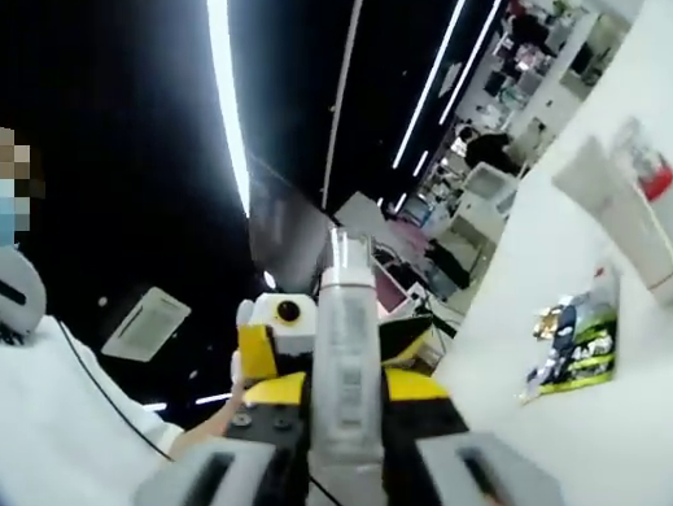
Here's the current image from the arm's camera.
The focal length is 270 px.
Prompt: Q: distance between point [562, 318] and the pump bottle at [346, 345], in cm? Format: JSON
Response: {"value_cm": 36.6}

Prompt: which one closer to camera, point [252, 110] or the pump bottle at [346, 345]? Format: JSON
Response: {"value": "pump bottle at [346, 345]"}

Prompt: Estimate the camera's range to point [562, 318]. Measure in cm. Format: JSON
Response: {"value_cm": 28.0}

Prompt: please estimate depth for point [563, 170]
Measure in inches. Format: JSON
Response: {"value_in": 5.8}

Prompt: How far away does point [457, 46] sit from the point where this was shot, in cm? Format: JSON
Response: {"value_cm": 392.5}

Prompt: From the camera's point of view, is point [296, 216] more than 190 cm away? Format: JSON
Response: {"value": false}

